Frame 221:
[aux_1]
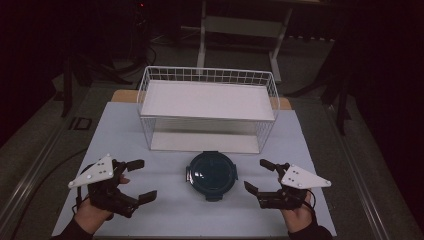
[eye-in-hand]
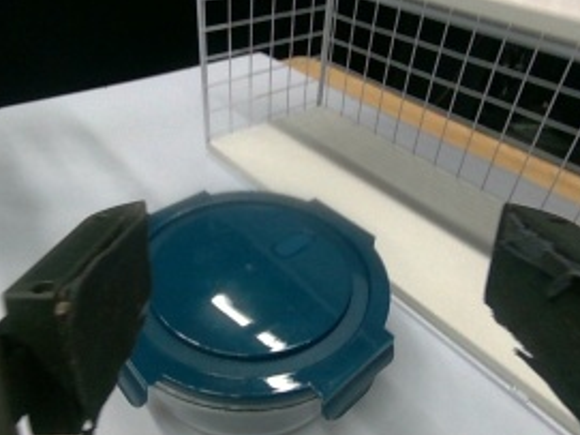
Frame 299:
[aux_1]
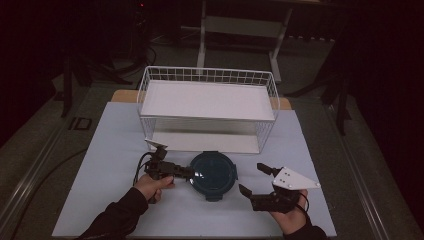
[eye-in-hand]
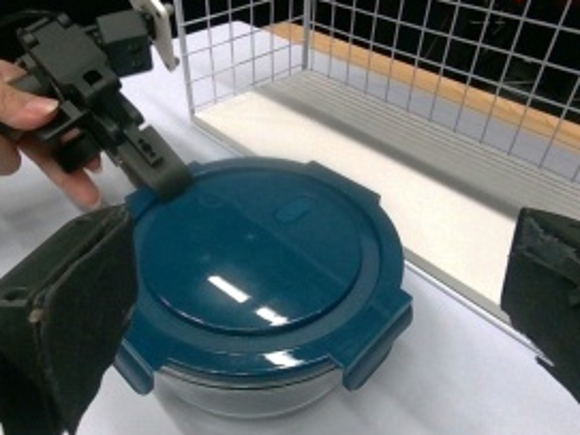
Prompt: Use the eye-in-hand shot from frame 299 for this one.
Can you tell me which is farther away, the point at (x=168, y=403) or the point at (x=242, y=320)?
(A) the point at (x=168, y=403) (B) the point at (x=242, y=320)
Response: A

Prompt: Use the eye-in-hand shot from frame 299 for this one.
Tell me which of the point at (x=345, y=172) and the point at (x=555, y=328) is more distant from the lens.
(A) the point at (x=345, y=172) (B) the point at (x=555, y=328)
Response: A

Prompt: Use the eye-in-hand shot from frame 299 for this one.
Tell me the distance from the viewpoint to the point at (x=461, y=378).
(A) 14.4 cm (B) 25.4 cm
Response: B

